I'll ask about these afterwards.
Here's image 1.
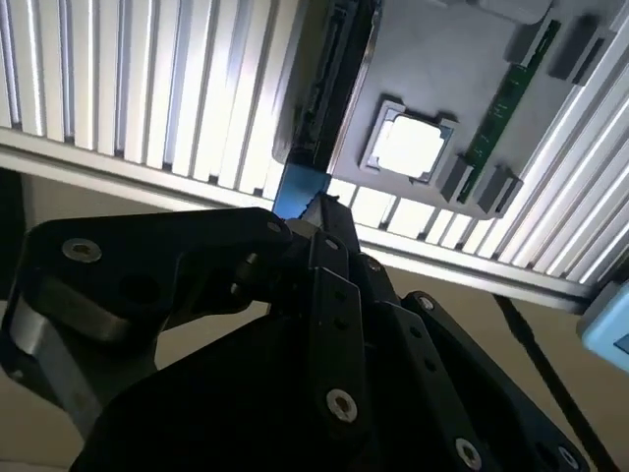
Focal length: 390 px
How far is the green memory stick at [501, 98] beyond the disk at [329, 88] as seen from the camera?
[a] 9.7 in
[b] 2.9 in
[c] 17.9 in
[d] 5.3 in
d
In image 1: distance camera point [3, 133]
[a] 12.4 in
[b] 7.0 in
a
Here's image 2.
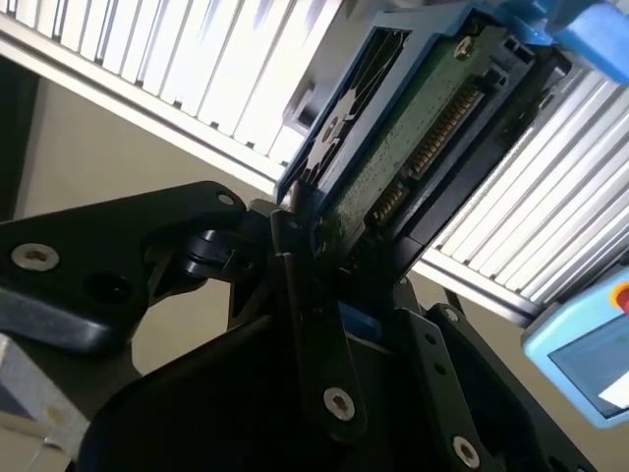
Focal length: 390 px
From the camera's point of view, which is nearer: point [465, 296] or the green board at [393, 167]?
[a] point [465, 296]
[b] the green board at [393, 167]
b
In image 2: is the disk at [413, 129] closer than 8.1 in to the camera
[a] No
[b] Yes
b
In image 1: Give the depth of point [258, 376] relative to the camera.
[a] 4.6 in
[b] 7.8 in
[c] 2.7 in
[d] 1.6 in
c
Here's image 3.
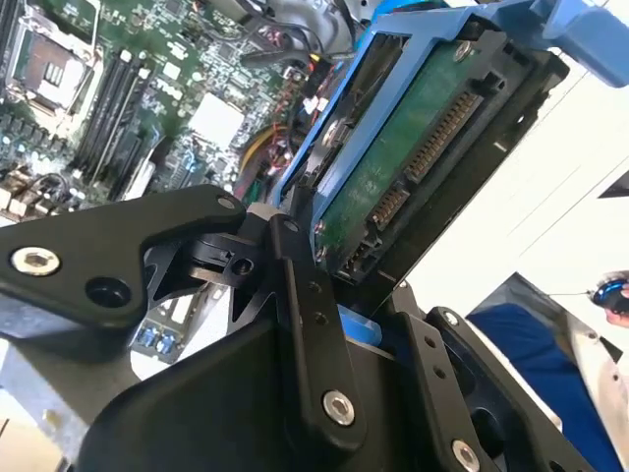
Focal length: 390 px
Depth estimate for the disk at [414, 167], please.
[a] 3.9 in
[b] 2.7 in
a
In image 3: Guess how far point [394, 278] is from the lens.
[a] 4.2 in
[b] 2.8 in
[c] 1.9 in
a
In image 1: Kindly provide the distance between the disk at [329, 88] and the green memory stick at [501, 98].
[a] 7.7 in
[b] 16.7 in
a
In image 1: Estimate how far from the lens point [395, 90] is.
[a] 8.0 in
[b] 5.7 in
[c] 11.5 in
c
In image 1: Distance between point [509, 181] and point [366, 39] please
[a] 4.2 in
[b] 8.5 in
b
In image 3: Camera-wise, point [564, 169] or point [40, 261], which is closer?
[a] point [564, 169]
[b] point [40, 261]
b
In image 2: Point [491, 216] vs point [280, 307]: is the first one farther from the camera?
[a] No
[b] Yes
b
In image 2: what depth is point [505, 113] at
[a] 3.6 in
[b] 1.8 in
a
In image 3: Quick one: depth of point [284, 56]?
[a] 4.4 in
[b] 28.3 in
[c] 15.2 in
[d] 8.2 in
c
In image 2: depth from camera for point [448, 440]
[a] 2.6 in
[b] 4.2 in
a
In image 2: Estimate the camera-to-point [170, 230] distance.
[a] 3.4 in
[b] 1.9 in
a
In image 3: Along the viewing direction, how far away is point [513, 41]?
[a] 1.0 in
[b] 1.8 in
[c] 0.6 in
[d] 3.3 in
d
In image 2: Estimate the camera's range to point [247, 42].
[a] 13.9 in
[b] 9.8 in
a
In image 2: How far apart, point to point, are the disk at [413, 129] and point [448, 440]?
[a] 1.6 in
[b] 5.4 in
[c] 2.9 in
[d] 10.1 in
c
